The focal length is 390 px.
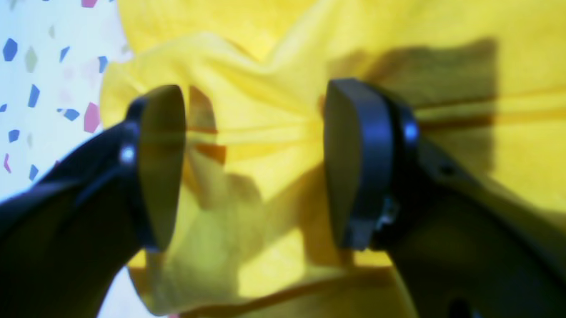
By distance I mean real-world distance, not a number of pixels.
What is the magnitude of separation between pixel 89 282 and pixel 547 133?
4.41 inches

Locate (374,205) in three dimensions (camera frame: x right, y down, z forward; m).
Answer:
(0.019, 0.010, 0.083)

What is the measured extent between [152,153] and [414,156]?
0.058 metres

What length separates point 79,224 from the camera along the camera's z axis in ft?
0.236

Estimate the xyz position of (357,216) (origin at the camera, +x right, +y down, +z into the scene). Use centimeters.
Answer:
(1.6, 1.2, 8.6)

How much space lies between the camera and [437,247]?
0.259 feet

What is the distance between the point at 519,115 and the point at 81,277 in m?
0.109

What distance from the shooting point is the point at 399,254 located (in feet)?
0.300

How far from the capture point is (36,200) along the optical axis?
0.212 feet

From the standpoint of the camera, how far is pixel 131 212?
3.47 inches

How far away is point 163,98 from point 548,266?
0.278ft

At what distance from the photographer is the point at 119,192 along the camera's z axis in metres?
0.083

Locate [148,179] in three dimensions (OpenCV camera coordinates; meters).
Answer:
(-0.031, 0.005, 0.089)

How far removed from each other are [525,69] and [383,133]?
5.0 centimetres

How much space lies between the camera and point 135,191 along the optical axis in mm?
85

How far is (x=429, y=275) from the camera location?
82mm

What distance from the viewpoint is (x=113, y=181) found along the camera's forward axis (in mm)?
80
